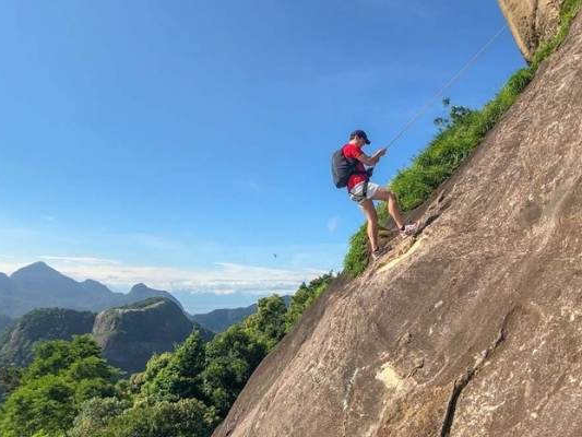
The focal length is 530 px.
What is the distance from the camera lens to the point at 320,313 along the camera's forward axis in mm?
14857

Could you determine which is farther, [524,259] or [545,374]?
[524,259]

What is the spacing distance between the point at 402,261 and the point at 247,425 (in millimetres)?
5948

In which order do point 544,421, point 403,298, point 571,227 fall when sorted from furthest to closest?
point 403,298 > point 571,227 > point 544,421

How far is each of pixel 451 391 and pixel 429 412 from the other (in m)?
0.51

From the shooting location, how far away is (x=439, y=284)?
9.96 metres

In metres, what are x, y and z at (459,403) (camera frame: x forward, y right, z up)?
(8.22, 2.61, -2.87)

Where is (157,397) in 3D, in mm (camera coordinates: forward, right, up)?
(50707, -12634, -16945)

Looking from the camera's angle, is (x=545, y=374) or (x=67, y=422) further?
(x=67, y=422)

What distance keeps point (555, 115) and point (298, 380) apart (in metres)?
7.68

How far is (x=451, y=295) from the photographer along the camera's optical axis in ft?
31.5

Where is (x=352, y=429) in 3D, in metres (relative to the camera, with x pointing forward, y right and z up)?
(9.65, 1.11, -3.84)

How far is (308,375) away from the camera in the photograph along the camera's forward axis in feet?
37.9

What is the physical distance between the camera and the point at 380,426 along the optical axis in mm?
9152

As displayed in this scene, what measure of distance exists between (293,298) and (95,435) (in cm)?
3824

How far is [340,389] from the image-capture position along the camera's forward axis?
10.4m

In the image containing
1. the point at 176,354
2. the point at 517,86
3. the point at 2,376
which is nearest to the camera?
the point at 517,86

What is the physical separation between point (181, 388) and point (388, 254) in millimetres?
45872

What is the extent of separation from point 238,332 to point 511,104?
54.9m

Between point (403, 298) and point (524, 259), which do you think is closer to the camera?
point (524, 259)

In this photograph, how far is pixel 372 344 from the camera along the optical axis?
10440 mm

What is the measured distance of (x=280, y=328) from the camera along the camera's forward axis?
223 ft

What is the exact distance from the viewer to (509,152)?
36.2ft
